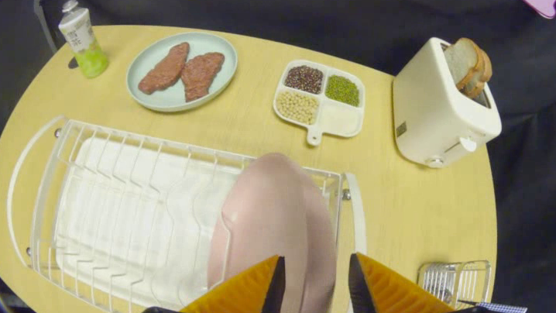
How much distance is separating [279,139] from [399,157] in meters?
0.228

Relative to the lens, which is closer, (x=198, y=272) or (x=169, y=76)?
(x=198, y=272)

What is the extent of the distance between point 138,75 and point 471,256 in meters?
0.788

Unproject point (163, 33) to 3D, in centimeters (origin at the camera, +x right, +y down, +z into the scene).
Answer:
(-30.6, -34.9, 50.5)

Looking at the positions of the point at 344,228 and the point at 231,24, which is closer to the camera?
the point at 344,228

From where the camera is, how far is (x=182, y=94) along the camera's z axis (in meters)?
0.417

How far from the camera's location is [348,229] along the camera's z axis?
0.362 metres

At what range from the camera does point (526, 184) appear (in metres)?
0.559

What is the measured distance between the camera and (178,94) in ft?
1.367

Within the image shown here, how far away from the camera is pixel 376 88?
1.675 feet

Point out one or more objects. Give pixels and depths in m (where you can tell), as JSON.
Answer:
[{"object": "pink plate", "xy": [273, 225]}, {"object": "small wire basket", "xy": [455, 281]}, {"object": "spoon handle", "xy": [502, 307]}, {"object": "white wire dish rack", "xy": [126, 218]}, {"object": "wooden table", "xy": [428, 202], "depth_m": 0.395}, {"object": "green-capped bottle", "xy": [82, 41]}]

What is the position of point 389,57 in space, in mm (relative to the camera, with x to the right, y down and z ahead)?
(284, -307, 569)

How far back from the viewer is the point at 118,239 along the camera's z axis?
0.289m

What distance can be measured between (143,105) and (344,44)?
0.494m

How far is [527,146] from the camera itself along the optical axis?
567 mm

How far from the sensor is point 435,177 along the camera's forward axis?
1.381 ft

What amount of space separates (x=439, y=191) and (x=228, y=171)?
38.9cm

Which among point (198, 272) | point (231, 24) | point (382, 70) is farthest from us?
point (382, 70)
